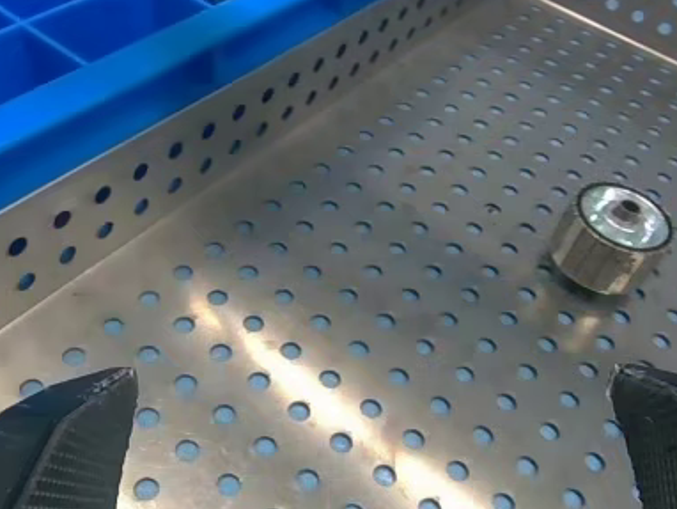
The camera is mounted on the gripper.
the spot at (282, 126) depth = 294 mm
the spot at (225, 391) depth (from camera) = 215 mm
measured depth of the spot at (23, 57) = 250 mm
